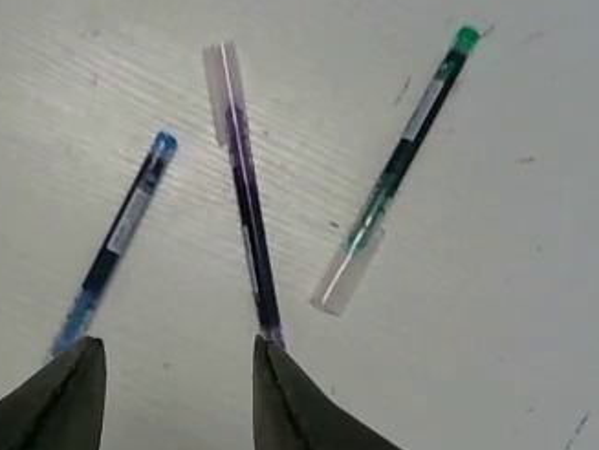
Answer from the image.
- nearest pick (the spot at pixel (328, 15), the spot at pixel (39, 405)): The spot at pixel (39, 405).
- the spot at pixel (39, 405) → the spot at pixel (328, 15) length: 27.5 cm.
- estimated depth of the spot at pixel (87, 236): 31.7 cm.
